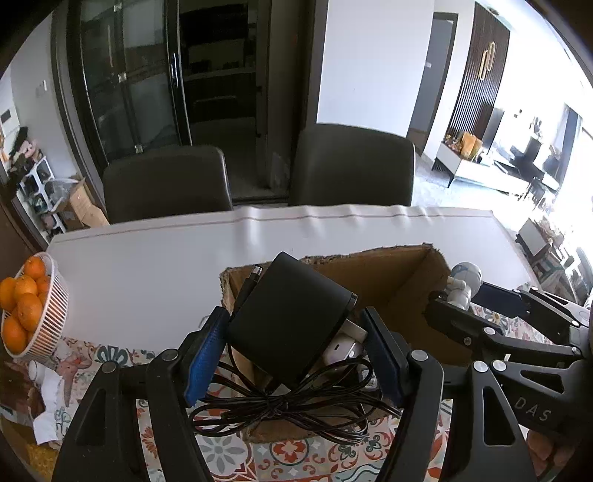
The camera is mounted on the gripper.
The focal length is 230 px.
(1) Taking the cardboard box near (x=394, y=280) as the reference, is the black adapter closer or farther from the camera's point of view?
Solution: Closer.
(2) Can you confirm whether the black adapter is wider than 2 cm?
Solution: Yep.
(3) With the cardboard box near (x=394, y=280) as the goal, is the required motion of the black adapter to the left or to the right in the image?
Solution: Right.
